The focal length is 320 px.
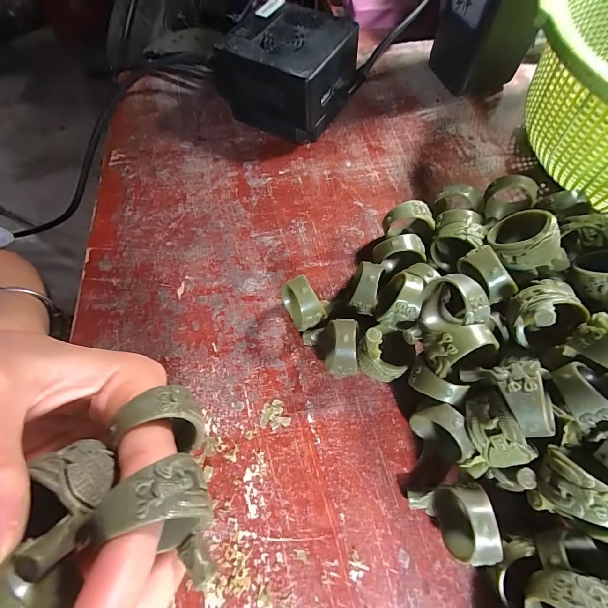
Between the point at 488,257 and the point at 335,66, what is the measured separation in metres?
0.166

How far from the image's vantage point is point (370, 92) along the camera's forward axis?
0.260 m

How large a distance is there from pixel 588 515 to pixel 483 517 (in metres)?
0.032

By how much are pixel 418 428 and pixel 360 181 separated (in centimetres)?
16.4

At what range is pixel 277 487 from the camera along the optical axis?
0.486ft

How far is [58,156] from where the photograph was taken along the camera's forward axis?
1608 mm

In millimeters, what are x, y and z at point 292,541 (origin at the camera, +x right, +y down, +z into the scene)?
(-5, 104, 139)

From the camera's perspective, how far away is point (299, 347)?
176mm

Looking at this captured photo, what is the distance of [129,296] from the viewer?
19.1 centimetres

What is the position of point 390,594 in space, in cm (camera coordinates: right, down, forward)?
(3.6, 12.0, 13.1)

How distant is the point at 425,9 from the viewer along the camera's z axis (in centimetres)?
26.7

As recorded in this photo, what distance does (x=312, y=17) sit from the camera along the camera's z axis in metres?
0.219

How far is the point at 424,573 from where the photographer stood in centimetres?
13.4

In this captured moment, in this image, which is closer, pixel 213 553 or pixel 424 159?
pixel 213 553

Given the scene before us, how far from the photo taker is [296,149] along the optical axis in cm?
23.8

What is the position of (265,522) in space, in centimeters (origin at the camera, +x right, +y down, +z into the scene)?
(-1.7, 9.8, 14.3)

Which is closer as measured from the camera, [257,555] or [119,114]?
[257,555]

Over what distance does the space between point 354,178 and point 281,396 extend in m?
0.157

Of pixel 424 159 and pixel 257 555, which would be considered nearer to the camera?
pixel 257 555

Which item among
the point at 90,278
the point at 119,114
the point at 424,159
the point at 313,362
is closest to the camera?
the point at 313,362

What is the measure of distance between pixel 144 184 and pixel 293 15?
157mm

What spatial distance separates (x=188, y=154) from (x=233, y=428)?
0.652 ft

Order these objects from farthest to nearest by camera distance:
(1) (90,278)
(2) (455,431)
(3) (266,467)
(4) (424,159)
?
(4) (424,159)
(1) (90,278)
(3) (266,467)
(2) (455,431)
